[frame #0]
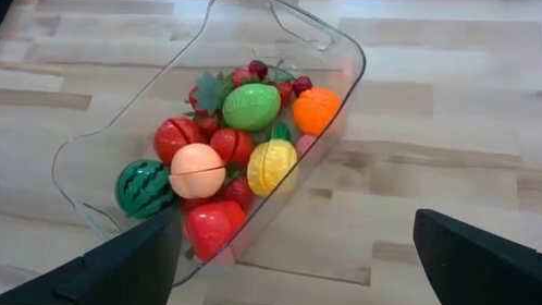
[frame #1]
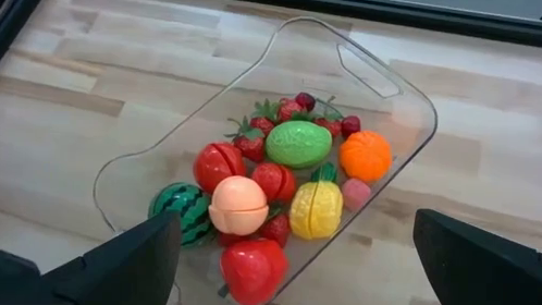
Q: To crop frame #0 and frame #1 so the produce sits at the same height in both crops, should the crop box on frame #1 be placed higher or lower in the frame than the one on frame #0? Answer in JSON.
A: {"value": "lower"}
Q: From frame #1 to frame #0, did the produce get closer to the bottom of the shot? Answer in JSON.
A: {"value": "no"}
